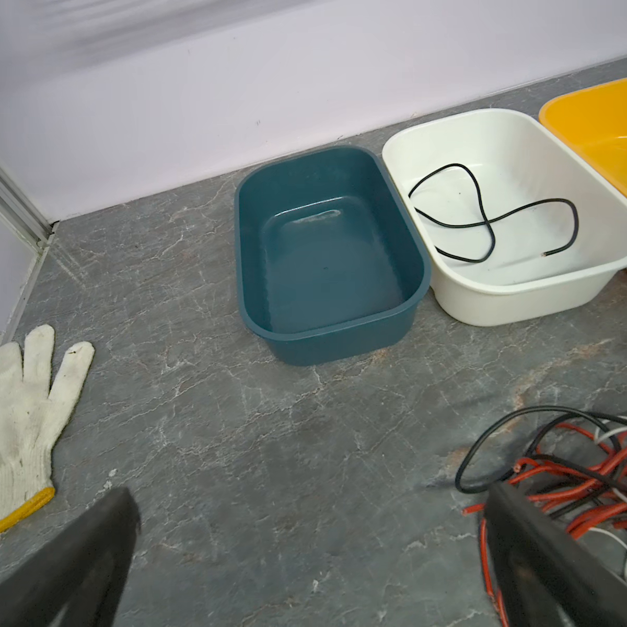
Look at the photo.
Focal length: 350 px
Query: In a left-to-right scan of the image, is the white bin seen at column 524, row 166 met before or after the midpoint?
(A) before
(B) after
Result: (B) after
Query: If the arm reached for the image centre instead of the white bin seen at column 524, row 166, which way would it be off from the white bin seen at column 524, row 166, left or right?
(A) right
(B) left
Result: (B) left
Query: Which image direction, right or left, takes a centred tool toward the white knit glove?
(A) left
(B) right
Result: (A) left
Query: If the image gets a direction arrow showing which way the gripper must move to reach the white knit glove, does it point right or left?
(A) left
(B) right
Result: (A) left
